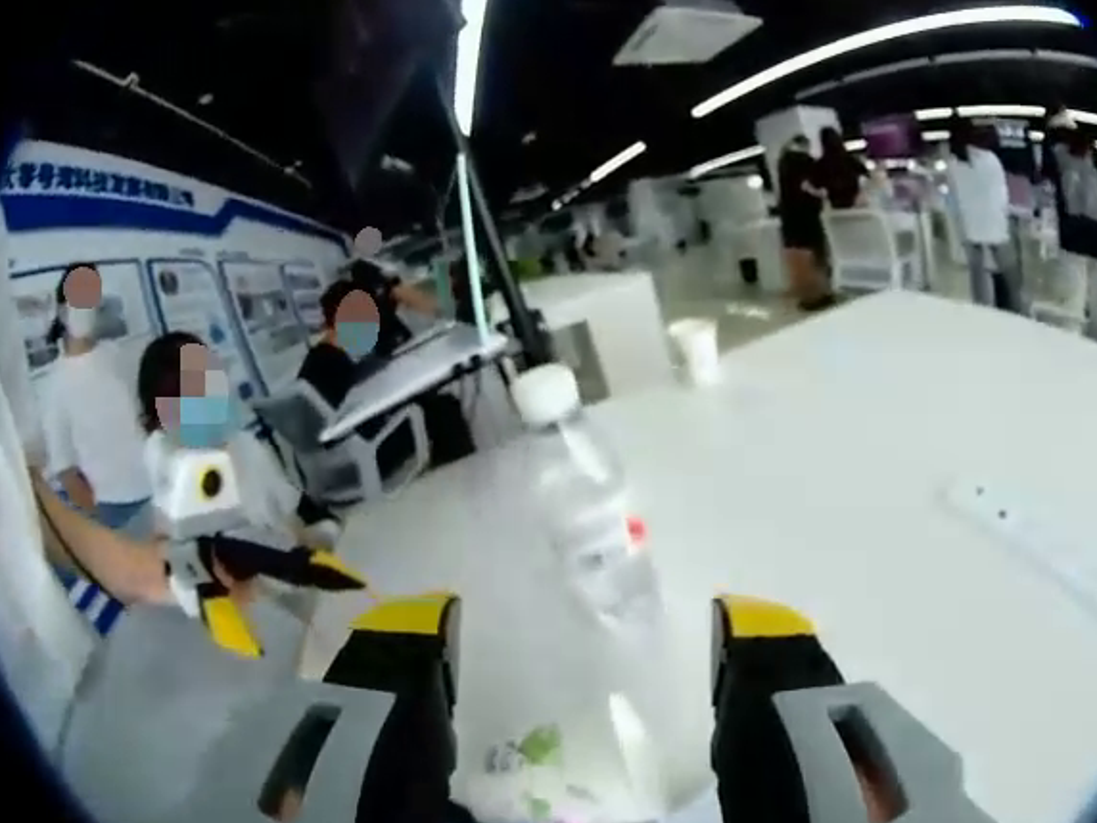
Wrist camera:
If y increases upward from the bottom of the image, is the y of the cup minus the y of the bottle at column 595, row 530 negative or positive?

positive

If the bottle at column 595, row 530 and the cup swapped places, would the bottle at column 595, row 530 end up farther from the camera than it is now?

yes

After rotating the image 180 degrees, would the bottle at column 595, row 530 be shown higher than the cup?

yes

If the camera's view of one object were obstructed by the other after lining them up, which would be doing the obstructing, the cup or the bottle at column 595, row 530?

the bottle

